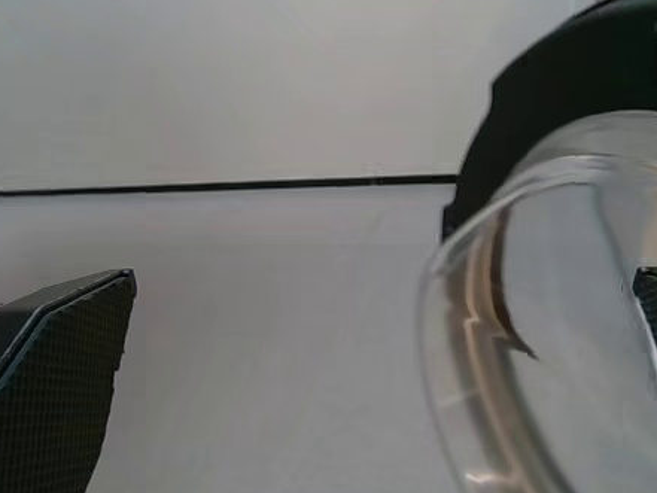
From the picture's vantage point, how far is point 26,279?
4.910ft

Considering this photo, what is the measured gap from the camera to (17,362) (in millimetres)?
74

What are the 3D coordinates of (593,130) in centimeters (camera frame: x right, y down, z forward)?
(12.5, -5.5, 27.2)

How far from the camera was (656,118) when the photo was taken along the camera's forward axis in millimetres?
243

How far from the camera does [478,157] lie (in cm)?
36.1

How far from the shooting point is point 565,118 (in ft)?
0.946

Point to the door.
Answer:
[574,368]

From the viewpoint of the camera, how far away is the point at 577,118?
0.925 ft

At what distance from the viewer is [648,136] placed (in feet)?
0.801

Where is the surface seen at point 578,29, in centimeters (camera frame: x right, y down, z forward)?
(11.5, -10.0, 26.3)

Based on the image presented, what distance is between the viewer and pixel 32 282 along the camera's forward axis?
4.836ft
